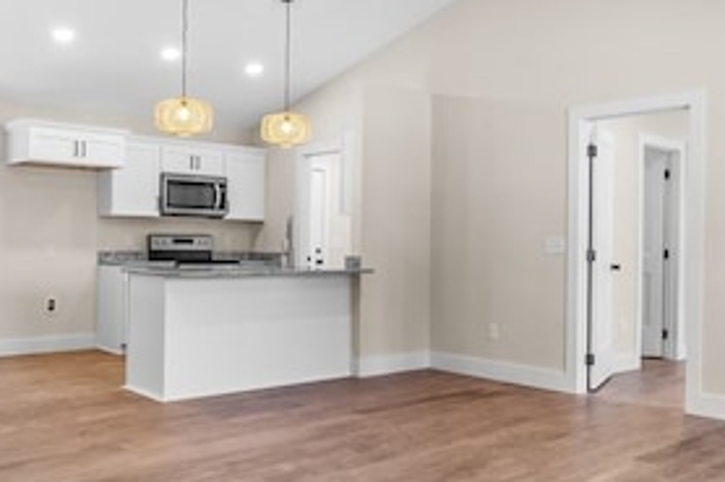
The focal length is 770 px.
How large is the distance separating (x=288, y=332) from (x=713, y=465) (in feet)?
10.2

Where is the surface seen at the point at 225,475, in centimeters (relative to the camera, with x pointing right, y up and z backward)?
(-64, -109, -355)

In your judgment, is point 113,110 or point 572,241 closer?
point 572,241

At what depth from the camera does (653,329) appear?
24.5 ft

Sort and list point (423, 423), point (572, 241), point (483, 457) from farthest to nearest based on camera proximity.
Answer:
point (572, 241)
point (423, 423)
point (483, 457)

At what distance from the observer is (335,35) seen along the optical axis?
6.59 meters

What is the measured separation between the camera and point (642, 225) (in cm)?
698

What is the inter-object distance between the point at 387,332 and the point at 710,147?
2.84m

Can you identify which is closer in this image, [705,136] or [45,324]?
[705,136]

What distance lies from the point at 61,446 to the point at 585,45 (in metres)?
4.30

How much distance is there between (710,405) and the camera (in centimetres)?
487

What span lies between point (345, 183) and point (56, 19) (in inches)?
103

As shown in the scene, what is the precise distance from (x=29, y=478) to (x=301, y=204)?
465 cm

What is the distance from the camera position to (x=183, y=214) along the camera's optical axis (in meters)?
7.71

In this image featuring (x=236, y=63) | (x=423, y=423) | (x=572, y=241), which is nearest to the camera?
(x=423, y=423)

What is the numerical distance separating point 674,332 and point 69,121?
611 cm

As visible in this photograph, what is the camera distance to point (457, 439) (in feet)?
14.1

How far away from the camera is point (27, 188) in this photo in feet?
23.6

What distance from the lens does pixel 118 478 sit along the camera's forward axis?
3487 millimetres

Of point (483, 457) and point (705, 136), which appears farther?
point (705, 136)

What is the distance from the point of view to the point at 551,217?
5.76 metres

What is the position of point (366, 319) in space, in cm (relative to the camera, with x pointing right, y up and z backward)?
(3, -64, -629)

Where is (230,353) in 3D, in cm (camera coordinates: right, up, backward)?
(-95, -81, -551)
